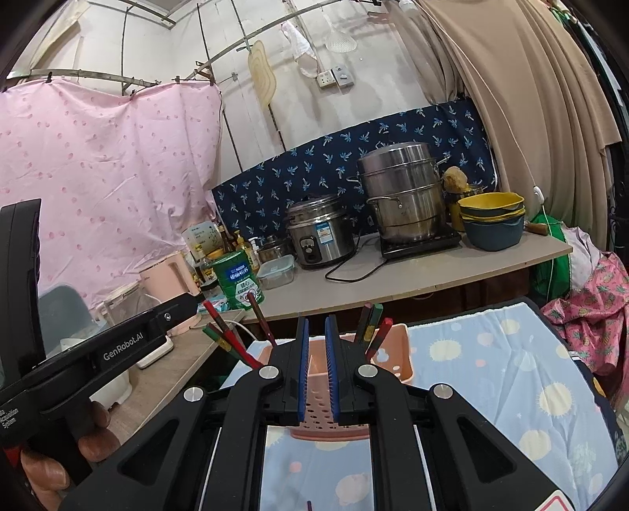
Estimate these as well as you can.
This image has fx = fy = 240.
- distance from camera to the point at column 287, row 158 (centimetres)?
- About 110.2 cm.
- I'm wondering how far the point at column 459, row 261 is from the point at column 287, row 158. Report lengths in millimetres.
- About 891 mm.
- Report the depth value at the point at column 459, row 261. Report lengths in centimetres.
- About 62.5 cm.
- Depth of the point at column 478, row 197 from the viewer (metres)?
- About 0.700 m.
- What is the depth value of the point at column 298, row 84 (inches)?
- About 41.1 in.
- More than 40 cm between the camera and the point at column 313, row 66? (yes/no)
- Yes.
